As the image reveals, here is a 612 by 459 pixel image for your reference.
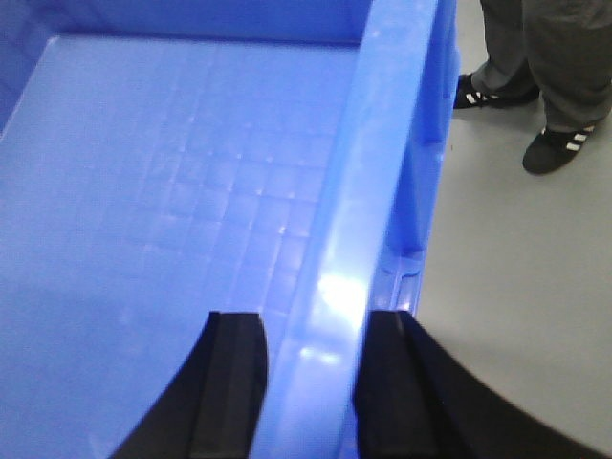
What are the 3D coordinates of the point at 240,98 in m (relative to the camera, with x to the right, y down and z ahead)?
(-0.044, -0.079, 0.322)

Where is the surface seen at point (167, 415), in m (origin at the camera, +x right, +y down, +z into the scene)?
(-0.024, 0.036, 0.084)

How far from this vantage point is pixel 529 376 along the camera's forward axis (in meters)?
1.12

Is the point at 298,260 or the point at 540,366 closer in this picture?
the point at 298,260

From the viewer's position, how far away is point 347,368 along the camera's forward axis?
0.11 m

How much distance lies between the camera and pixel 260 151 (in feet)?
1.00

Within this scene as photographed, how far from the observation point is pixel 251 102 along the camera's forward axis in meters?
0.32

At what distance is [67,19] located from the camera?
14.32 inches

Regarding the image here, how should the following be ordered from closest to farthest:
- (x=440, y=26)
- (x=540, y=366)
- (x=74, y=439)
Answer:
1. (x=440, y=26)
2. (x=74, y=439)
3. (x=540, y=366)

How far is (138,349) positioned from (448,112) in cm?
23.2

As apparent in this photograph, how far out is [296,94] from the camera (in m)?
0.31

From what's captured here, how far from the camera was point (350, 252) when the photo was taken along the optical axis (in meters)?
0.09

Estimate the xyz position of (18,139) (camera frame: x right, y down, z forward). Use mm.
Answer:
(-212, -55, 352)

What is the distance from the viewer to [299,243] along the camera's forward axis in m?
0.28

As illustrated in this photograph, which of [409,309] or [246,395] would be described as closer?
[246,395]

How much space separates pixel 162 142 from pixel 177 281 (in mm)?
102

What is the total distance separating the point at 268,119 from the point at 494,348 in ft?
3.48

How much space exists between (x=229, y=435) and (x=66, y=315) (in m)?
0.26

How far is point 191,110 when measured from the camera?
0.33m

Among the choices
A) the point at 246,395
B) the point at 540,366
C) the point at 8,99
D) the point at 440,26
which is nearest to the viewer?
the point at 246,395

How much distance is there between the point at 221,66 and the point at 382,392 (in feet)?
0.95

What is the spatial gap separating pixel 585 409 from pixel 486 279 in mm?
356

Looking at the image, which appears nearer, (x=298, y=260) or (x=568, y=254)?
(x=298, y=260)
